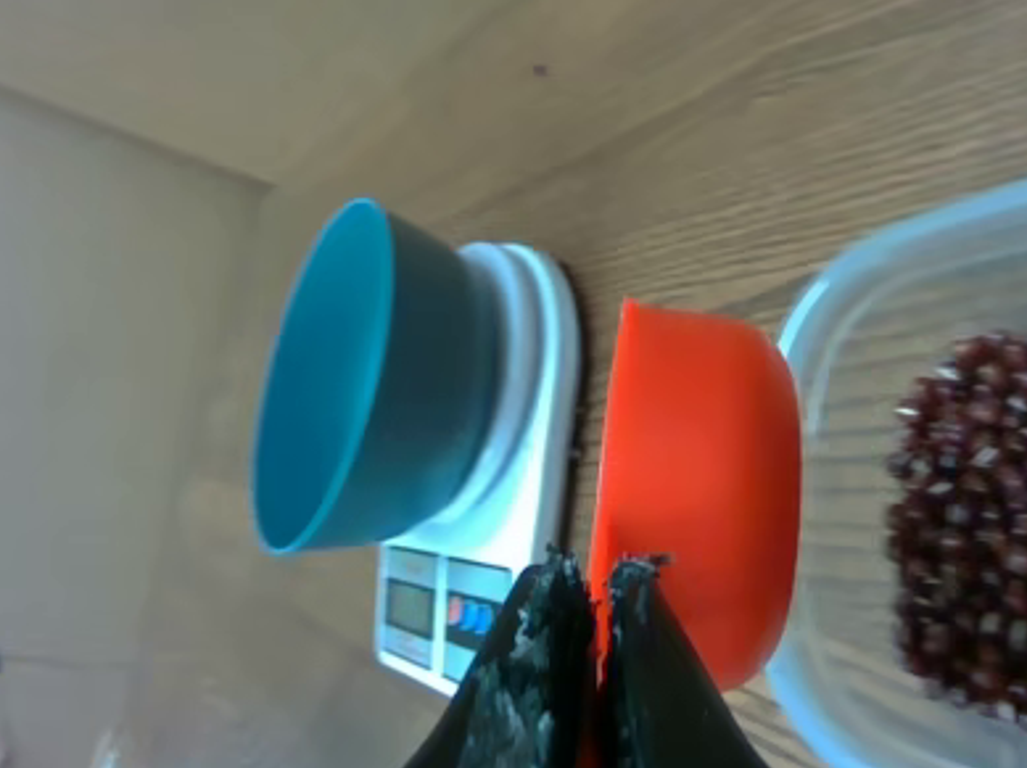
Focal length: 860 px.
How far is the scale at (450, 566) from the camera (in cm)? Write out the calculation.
Real span: about 21.5 cm
Edges: (430, 687), (545, 256)
Span in the image = sqrt((545 - 430)^2 + (687 - 256)^2) = 446 px
Depth = focal length * real span / span in the image = 860 * 21.5 / 446 = 41.5 cm
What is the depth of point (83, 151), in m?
1.02
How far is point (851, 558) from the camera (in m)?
0.26
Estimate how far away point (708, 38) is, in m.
0.40
